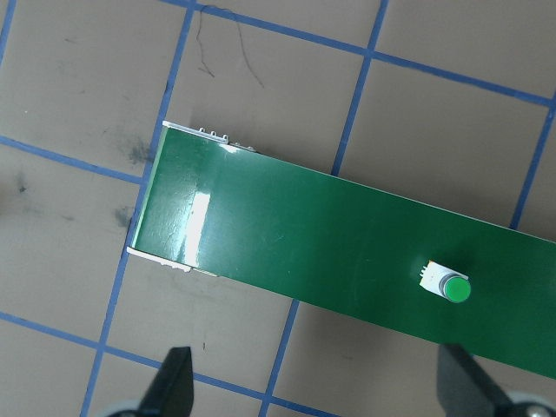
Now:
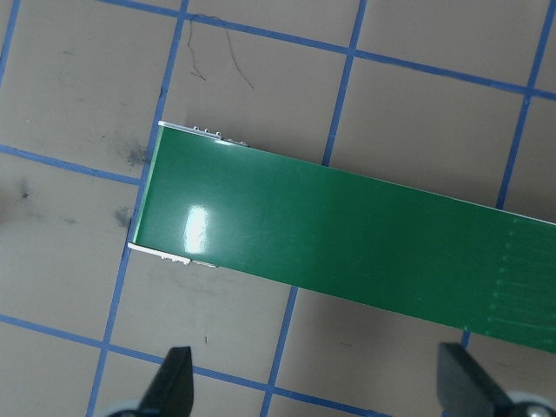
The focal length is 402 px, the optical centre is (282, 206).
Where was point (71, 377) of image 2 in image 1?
[66, 376]
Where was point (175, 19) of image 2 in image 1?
[184, 9]
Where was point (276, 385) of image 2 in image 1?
[274, 394]
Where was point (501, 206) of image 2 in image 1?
[515, 224]
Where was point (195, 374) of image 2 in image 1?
[194, 378]
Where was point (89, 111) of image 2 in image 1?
[90, 104]
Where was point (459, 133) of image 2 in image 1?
[477, 145]
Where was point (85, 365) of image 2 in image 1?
[80, 365]
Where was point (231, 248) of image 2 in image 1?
[233, 258]
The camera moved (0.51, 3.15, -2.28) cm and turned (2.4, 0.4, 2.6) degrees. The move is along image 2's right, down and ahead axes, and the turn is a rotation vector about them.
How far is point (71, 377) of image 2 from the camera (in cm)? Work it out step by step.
Same point in image 1: (66, 376)
Lens distortion: small
Corrected for the turn = (66, 376) rotated by (-2.4, -0.4, -2.6) degrees = (67, 407)
Disparity in y = 407 - 377 = 30 px
Pixels from centre = 407 - 206 = 201 px
Depth = (focal length · move down - pixels from centre · move ahead) / disparity = (402 · 3.15 - 201 · (-2.28)) / 30 = (1266.3 - (-458.28)) / 30 = 1724.58 / 30 = 57.5 cm
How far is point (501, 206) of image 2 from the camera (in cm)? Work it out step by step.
Same point in image 1: (515, 224)
Lens distortion: small
Corrected for the turn = (515, 224) rotated by (-2.4, -0.4, -2.6) degrees = (513, 230)
Disparity in y = 230 - 206 = 24 px
Pixels from centre = 230 - 206 = 24 px
Depth = (focal length · move down - pixels from centre · move ahead) / disparity = (402 · 3.15 - 24 · (-2.28)) / 24 = (1266.3 - (-54.72)) / 24 = 1321.02 / 24 = 55.0 cm
